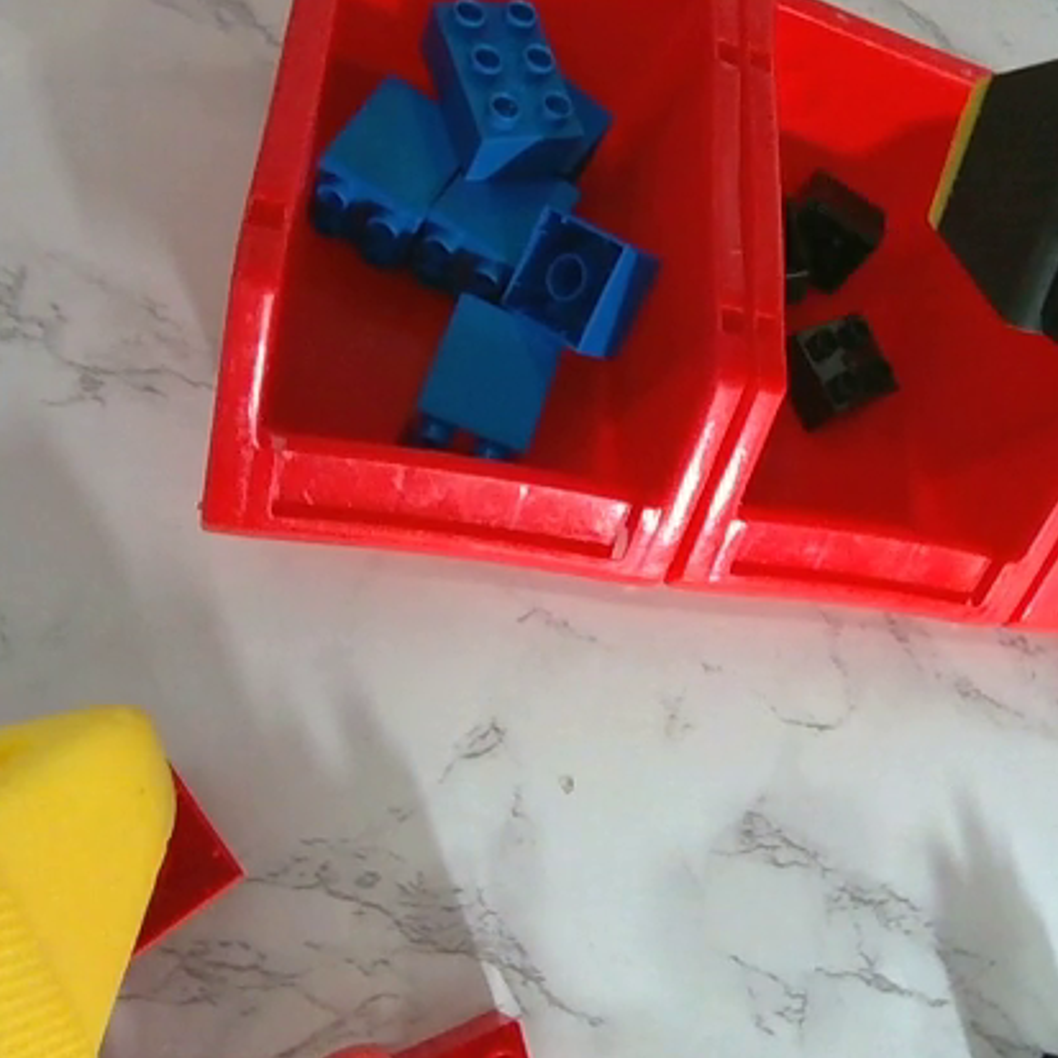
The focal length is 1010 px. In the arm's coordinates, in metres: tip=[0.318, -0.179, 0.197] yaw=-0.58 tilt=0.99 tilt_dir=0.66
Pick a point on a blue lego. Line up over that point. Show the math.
Blue lego: at (477, 229)
Where the gripper would land: (342, 826)
Gap right in the picture ≈ 0.010 m
Gap up in the picture ≈ 0.157 m
Picture right, in the arm's axes = (cos(yaw), sin(yaw)) = (cos(-0.58), sin(-0.58)) = (0.836, -0.548)
Picture up, in the arm's axes = (-sin(yaw), cos(yaw)) = (0.548, 0.836)
Move = gap right × picture right + gap up × picture up = 0.010 × (0.836, -0.548) + 0.157 × (0.548, 0.836) = (0.094, 0.126) m
Target = tip + move = (0.318, -0.179) + (0.094, 0.126) = (0.412, -0.053) m
Length of the move = √(0.094² + 0.126²) = 0.157 m
Lined up to begin with (within 0.02 m)? 0.157 ≥ 0.02, so no
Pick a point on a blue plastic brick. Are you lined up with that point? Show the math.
Blue plastic brick: at (580, 285)
Where the gripper would land: (342, 826)
Gap right in the picture ≈ 0.036 m
Gap up in the picture ≈ 0.138 m
Picture right, in the arm's axes = (cos(yaw), sin(yaw)) = (cos(-0.58), sin(-0.58)) = (0.836, -0.548)
Picture up, in the arm's axes = (-sin(yaw), cos(yaw)) = (0.548, 0.836)
Move = gap right × picture right + gap up × picture up = 0.036 × (0.836, -0.548) + 0.138 × (0.548, 0.836) = (0.106, 0.096) m
Target = tip + move = (0.318, -0.179) + (0.106, 0.096) = (0.424, -0.083) m
Length of the move = √(0.106² + 0.096²) = 0.143 m
Lined up (within 0.02 m)? 0.143 ≥ 0.02, so no
